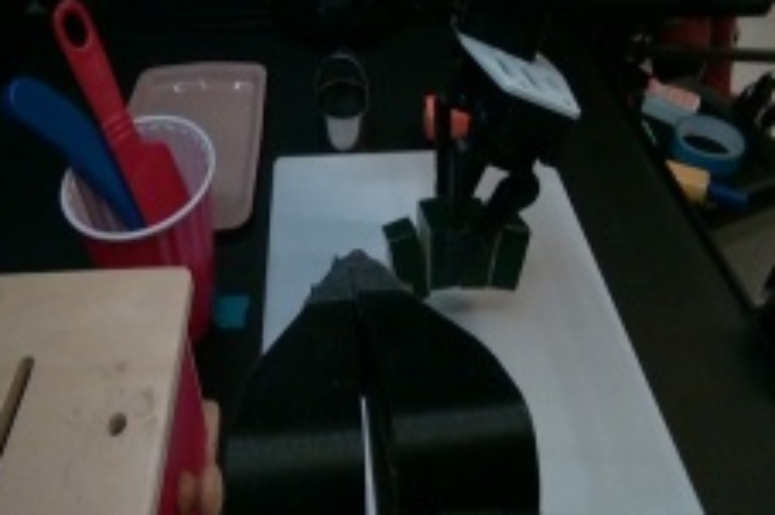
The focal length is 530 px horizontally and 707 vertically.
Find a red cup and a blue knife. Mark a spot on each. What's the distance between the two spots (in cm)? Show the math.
Red cup: at (186, 237), depth ~ 29.0 cm
Blue knife: at (29, 100), depth ~ 27.3 cm
Gap in the image plane ~ 9.5 cm
Depth gap = 29.0 - 27.3 = 1.7 cm
Total distance = sqrt(gap in the image plane**2 + depth gap**2) = sqrt(9.5**2 + 1.7**2) = 9.7 cm
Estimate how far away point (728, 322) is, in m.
0.345
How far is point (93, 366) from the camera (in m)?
0.219
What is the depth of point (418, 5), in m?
0.639
